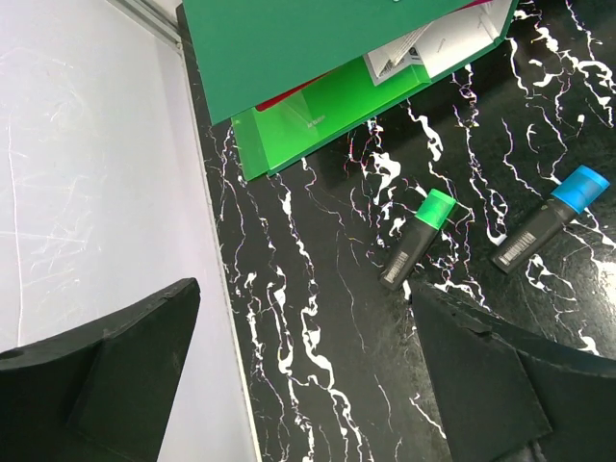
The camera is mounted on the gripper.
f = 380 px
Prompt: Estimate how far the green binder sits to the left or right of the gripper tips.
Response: Left 52 millimetres.

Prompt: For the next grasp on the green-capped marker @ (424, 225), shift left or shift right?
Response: Right.

